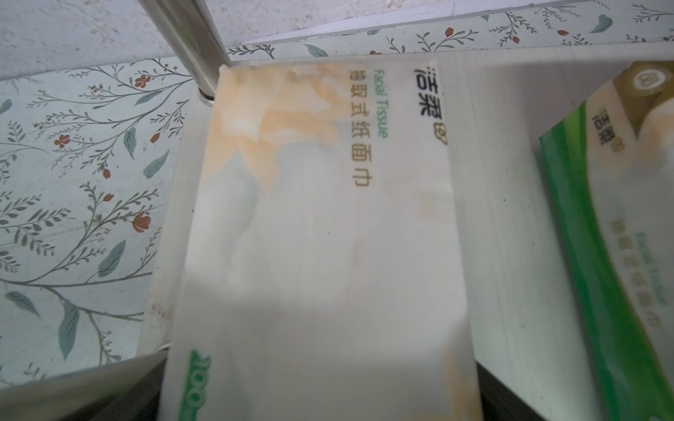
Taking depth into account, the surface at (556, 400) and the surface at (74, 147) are 37.5 cm apart.
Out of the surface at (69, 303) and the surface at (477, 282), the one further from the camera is the surface at (69, 303).
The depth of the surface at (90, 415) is 6.7 cm.
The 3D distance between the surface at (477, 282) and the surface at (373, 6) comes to 27.6 cm.
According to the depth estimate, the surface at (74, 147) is 22.4 cm from the camera.
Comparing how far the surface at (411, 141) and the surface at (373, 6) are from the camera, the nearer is the surface at (411, 141).
